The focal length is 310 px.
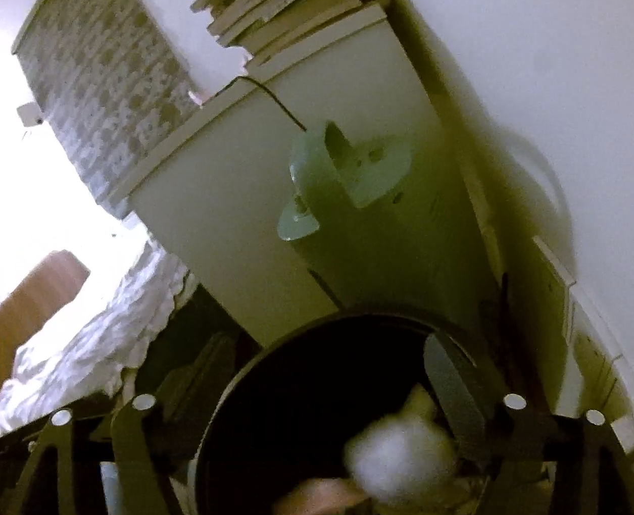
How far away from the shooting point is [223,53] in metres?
1.352

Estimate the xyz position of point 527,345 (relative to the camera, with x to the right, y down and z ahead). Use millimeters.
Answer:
(375, 156, 451)

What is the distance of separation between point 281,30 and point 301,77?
0.285ft

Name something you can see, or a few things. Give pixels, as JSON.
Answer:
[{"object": "white ball", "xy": [399, 459]}, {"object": "bin", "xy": [223, 404]}]

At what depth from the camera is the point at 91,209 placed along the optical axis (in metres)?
2.010

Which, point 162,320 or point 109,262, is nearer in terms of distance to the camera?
point 162,320

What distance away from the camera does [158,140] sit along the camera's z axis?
5.467 feet

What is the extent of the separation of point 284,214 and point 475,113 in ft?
0.896

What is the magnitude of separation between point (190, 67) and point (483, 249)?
1702mm

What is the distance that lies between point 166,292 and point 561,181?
996mm

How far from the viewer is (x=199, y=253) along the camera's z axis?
0.596m

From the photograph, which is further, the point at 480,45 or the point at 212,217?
the point at 212,217

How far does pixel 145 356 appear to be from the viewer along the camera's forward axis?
0.725 m

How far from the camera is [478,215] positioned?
1.743 feet

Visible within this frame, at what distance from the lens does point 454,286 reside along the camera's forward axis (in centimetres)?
35.8

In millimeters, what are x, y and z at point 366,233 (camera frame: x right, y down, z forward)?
(45, -22, 289)

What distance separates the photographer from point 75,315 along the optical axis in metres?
1.642

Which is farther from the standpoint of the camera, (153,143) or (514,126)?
(153,143)
